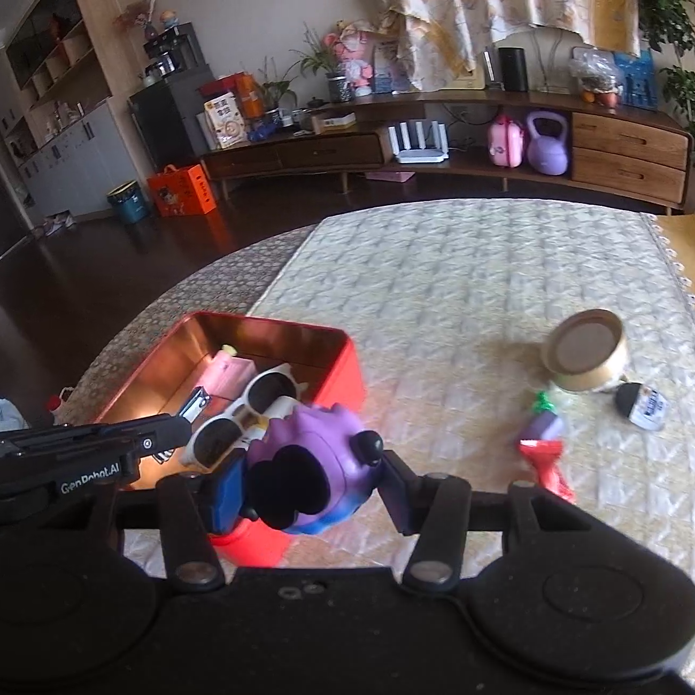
Between the round tape roll and the purple toy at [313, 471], which one is actually smaller?
[A] the purple toy
[B] the round tape roll
A

Relative to the purple toy, is the round tape roll up or down in the image?
[A] down
[B] up
B

To bring the round tape roll to the purple toy, should the robot move it toward the left or the right side of the image?
[A] right
[B] left
B

Which way, closer to the camera or farther from it, must the round tape roll be carried to arrive at the purple toy?
[A] closer
[B] farther
A

